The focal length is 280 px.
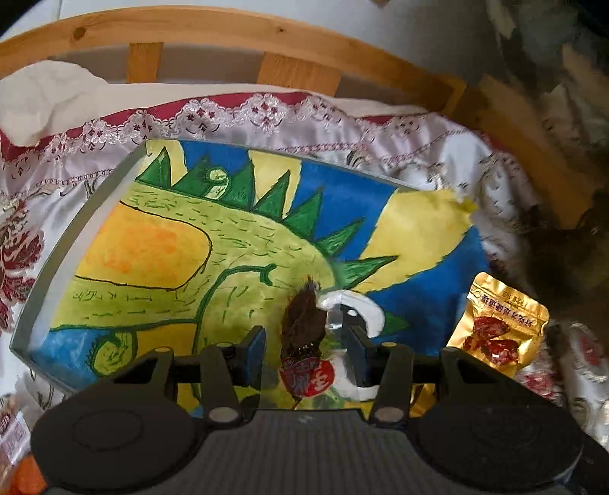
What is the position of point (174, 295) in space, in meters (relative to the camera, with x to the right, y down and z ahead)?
(-0.098, 0.023, 0.193)

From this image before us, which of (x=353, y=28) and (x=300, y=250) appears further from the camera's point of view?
(x=353, y=28)

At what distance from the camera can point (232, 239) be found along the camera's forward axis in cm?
23.2

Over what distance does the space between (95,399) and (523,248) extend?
338mm

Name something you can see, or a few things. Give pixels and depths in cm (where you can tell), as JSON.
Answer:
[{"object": "dark snack packet", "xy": [305, 328]}, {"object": "painted tray", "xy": [76, 236], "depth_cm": 18.0}]

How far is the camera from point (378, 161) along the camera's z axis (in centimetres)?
32.2

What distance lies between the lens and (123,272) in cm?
19.4

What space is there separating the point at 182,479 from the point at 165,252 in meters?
0.205

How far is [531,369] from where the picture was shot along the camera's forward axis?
0.593 ft

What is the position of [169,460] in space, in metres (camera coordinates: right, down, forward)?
(-0.027, 0.038, 0.041)

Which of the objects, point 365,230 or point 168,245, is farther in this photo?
point 365,230

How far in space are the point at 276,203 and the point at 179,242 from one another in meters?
0.096

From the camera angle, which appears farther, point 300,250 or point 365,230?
point 365,230

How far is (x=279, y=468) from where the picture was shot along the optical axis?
0.143ft

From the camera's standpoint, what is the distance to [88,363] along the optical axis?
0.482 feet

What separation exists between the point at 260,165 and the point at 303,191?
0.051m

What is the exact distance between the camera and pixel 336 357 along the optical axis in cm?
18.7

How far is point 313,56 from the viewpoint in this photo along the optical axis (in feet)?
1.042
